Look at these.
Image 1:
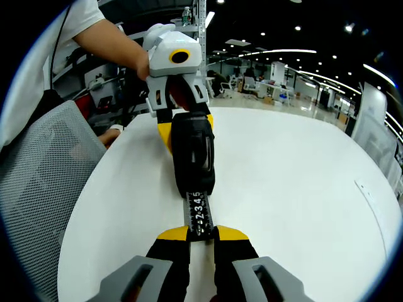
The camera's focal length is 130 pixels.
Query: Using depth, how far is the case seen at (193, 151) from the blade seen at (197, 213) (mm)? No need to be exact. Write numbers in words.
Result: Sixty-six millimetres.
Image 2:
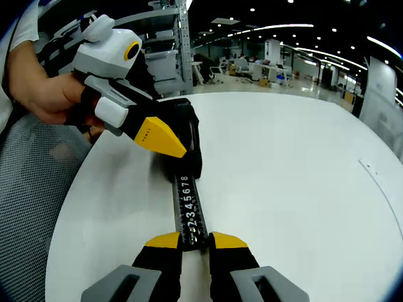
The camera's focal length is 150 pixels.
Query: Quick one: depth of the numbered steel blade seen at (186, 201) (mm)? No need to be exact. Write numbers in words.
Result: One hundred forty-four millimetres.
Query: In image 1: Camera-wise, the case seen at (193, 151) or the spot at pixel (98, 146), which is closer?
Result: The case seen at (193, 151).
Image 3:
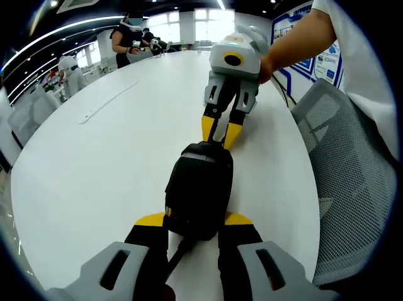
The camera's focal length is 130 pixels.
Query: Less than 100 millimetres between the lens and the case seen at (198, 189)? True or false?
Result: True.
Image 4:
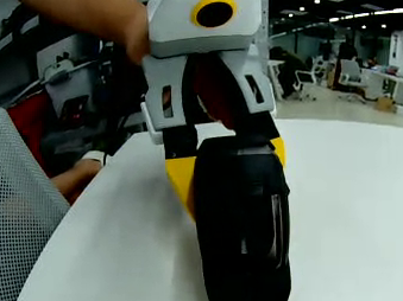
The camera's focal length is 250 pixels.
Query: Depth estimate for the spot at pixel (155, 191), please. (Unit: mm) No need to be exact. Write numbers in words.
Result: Two hundred ninety-one millimetres.
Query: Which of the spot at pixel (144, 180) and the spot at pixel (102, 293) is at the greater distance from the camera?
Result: The spot at pixel (144, 180).
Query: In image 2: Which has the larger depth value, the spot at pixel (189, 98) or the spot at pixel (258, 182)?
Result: The spot at pixel (189, 98).
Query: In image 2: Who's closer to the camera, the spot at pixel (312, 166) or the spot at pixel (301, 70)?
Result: The spot at pixel (312, 166).
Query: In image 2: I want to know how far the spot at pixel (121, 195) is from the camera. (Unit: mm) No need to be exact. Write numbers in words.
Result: One hundred seventy-two millimetres.
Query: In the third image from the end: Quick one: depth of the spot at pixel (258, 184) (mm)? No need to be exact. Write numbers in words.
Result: One hundred seventy-eight millimetres.
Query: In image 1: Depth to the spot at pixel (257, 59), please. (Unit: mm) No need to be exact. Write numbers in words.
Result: Four thousand two hundred twenty-five millimetres.
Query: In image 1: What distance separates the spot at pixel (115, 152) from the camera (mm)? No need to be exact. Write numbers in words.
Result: Two hundred fifty-six millimetres.
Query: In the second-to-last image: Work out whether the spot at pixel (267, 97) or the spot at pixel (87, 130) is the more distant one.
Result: The spot at pixel (267, 97).
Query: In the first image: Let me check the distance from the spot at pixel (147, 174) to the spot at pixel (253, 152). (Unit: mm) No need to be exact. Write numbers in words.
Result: Two hundred one millimetres.
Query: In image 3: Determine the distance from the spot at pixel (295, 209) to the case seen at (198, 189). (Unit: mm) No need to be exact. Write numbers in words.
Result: One hundred fifty-nine millimetres.
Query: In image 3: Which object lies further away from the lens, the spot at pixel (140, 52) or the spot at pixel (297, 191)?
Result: The spot at pixel (140, 52).
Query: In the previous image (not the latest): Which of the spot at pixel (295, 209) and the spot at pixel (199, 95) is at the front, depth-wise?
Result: The spot at pixel (295, 209).
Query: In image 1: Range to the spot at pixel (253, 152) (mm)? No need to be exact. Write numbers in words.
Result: Two hundred fifty-two millimetres.
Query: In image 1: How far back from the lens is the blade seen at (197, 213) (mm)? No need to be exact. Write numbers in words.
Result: One hundred thirty-three millimetres.
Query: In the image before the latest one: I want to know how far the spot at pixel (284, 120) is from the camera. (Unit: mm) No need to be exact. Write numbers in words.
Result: Two hundred eighty-four millimetres.
